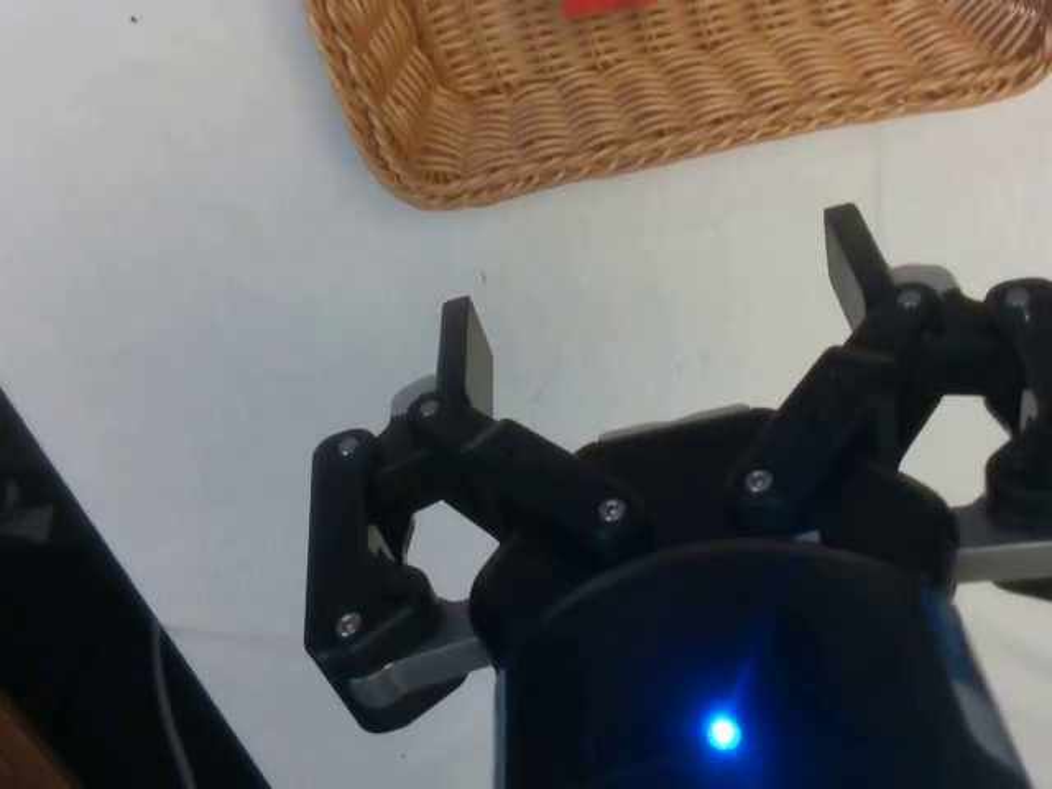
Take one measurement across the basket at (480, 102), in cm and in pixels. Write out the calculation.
Physical size ~ 25.9 cm
Edge pixels: (342, 104), (975, 104)
Size in pixels = 975 - 342 = 633 px
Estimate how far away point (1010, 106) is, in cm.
48.0
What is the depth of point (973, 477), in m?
0.630
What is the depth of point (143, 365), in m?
0.582
